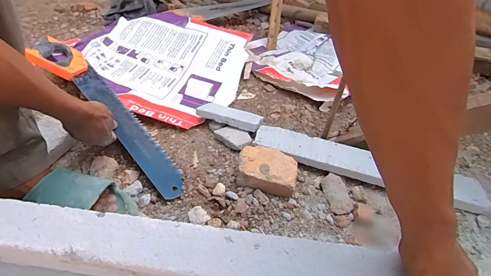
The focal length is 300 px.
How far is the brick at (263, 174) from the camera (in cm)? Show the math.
Edges: (238, 162), (297, 175)
Real size ≈ 11.3 cm
Size in pixels = √((297 − 238)² + (175 − 162)²) = 60 px
Depth = focal length × real size / size in pixels = 300 × 11.3 / 60 = 56.5 cm
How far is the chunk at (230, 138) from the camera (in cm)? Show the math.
Edges: (213, 131), (250, 143)
Real size ≈ 8.4 cm
Size in pixels = √((250 − 213)² + (143 − 131)²) = 39 px
Depth = focal length × real size / size in pixels = 300 × 8.4 / 39 = 64.6 cm
